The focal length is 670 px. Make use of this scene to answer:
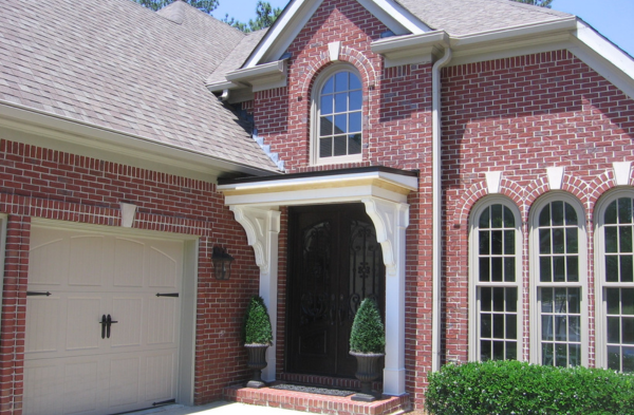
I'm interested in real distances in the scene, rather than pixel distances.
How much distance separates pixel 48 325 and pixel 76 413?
122 cm

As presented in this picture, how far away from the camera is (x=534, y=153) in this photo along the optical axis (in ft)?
30.2

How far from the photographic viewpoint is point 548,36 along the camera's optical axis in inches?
360

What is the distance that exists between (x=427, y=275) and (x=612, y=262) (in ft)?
7.92

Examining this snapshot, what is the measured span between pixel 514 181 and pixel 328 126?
317 cm

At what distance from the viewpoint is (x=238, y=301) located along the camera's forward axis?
10453 mm

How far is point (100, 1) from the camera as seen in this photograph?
12.8 metres

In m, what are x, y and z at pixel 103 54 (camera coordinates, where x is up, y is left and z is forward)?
(2.36, 3.29, 10.33)

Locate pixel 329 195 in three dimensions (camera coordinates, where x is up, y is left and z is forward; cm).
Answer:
(16, -17, 934)

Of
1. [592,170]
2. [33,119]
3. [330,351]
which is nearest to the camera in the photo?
[33,119]

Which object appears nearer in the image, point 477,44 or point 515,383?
point 515,383

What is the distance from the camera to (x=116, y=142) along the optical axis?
8109 mm

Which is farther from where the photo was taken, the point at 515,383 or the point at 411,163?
the point at 411,163

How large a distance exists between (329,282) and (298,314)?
2.51ft

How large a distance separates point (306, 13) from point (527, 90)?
12.8ft

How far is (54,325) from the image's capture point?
26.2 feet

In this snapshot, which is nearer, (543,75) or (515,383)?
(515,383)

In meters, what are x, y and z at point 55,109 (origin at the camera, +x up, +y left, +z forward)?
(1.11, 2.95, 7.58)

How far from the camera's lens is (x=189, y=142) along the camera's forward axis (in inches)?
367

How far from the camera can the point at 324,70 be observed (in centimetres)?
1096

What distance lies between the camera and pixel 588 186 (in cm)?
876

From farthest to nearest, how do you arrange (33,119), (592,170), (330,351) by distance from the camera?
(330,351), (592,170), (33,119)

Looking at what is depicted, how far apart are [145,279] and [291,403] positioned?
2.67m
